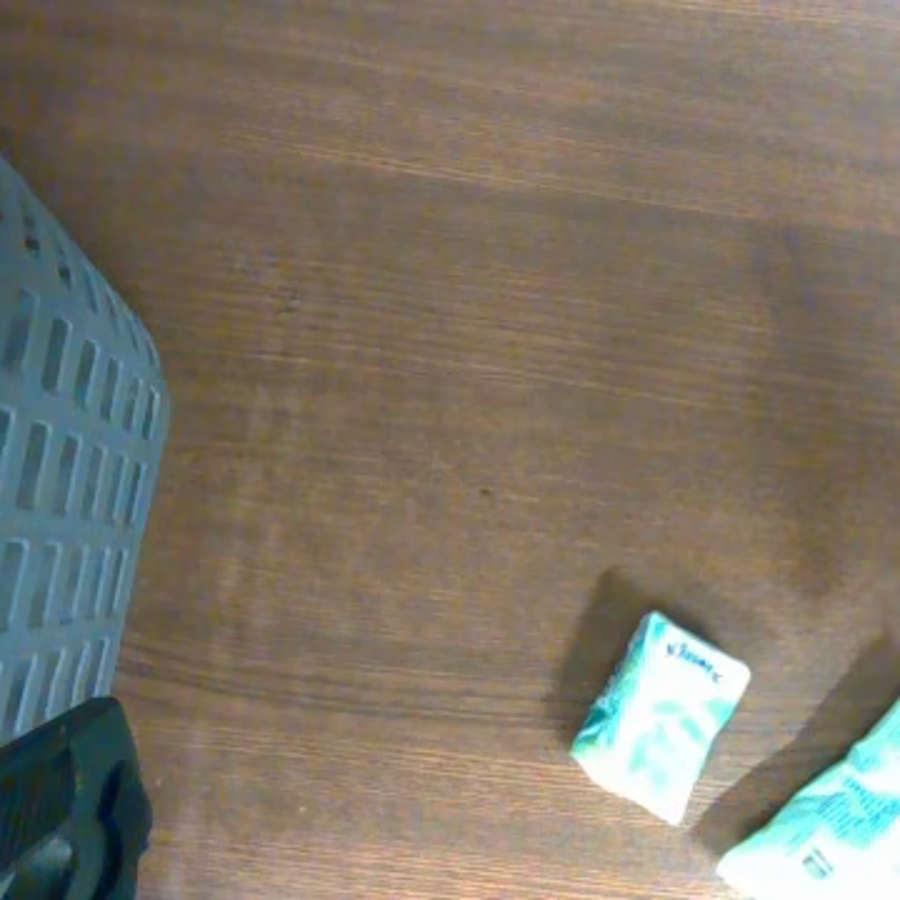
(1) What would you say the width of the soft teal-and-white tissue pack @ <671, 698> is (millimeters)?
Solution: 50 millimeters
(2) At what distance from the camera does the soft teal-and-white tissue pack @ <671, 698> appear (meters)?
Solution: 0.356 meters
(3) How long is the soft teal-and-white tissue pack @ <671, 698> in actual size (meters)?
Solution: 0.077 meters
